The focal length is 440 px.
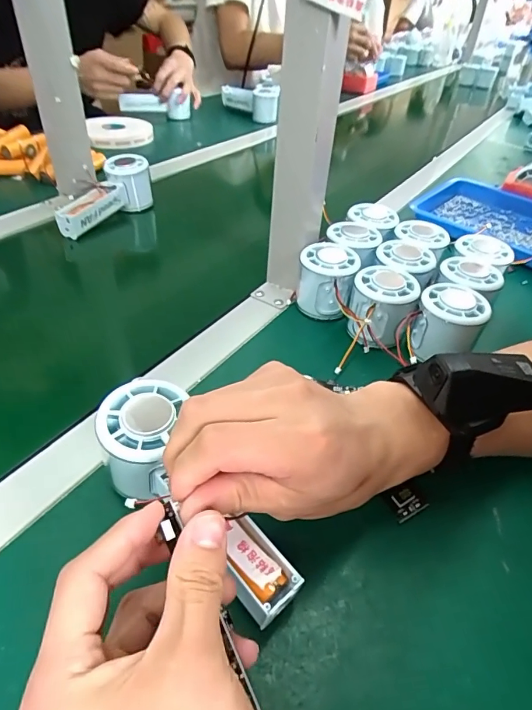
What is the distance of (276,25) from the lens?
4.272ft

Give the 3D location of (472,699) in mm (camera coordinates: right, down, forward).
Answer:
(102, 169, 217)

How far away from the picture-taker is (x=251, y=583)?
0.222m

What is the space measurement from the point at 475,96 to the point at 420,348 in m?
1.592

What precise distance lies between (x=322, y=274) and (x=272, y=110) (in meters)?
0.746

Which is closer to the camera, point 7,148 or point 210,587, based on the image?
point 210,587

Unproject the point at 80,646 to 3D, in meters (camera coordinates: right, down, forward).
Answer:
(-0.065, 0.102, 0.155)

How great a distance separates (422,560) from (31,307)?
0.833 m

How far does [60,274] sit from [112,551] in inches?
31.54

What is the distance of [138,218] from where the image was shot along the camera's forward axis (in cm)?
61.3

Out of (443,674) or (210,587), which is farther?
(443,674)

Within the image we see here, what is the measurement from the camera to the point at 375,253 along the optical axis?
0.447m

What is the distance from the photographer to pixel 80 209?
0.531m

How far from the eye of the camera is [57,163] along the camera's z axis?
1.917 ft

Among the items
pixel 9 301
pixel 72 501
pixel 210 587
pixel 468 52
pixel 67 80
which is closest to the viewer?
pixel 210 587

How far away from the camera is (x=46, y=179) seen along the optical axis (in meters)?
0.627

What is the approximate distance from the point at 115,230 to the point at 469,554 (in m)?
0.538

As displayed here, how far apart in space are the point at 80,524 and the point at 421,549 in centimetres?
21.0

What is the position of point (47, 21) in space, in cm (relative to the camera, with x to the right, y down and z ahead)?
(-22.2, -33.9, 44.8)

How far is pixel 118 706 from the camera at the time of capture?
14.2cm

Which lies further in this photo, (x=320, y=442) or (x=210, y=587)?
(x=320, y=442)

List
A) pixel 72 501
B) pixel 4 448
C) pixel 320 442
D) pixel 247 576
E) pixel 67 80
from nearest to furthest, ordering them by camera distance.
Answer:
pixel 320 442 → pixel 247 576 → pixel 72 501 → pixel 67 80 → pixel 4 448

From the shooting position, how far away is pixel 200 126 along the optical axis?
95.8 cm
